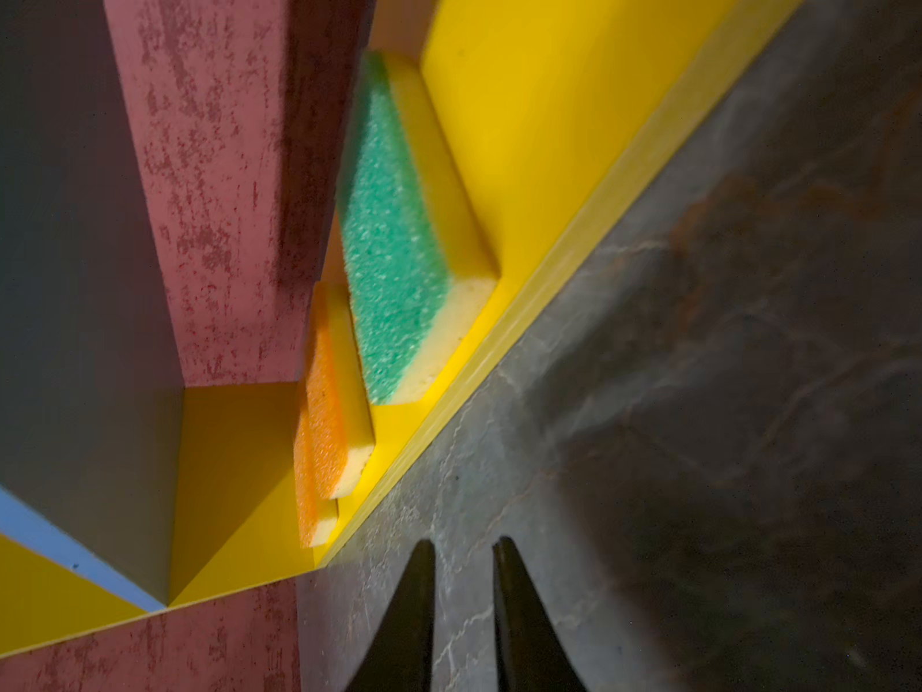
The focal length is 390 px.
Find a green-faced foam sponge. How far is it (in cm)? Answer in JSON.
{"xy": [422, 277], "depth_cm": 10.4}
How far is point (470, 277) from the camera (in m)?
0.102
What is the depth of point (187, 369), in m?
0.617
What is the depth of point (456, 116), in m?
0.129
